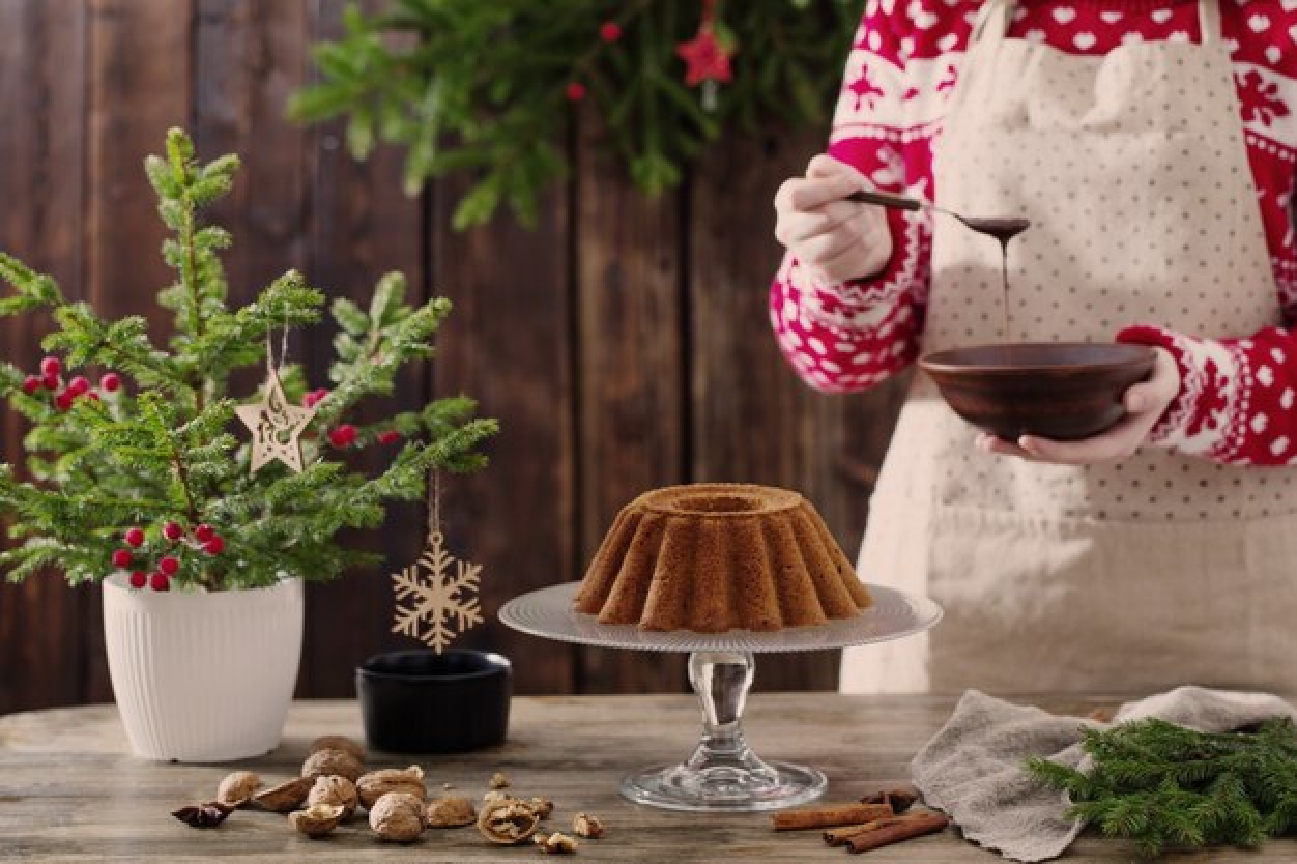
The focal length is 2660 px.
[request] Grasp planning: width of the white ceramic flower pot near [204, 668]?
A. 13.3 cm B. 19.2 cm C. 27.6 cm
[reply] A
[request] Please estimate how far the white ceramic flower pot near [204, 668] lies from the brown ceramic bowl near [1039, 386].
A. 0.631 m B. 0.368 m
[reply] A
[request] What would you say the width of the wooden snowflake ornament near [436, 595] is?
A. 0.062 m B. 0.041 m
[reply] A
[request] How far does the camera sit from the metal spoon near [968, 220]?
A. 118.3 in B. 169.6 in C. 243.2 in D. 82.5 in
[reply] D
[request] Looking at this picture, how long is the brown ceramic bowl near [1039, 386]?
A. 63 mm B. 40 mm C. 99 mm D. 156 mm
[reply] D
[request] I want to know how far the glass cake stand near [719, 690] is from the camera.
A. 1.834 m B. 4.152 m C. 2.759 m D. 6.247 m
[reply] A
